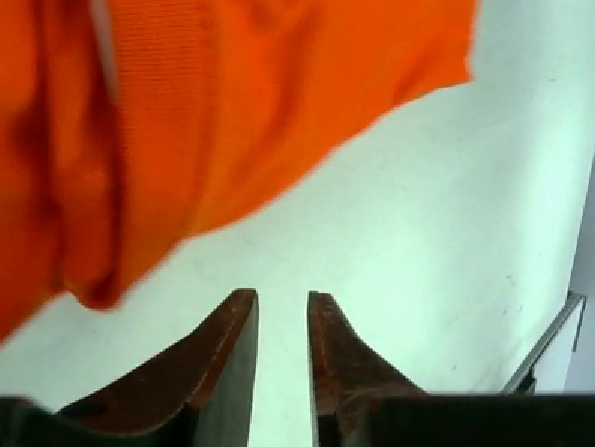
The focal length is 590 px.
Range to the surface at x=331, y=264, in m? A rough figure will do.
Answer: 0.27 metres.
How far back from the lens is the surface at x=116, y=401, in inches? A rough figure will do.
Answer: 3 inches.
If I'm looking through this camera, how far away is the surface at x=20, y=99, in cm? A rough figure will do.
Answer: 12 centimetres.
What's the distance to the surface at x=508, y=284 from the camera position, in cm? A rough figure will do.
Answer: 50 centimetres.
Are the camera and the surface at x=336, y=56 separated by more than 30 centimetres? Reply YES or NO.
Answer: NO.
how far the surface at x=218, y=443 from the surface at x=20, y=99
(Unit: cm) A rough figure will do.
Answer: 8 centimetres.
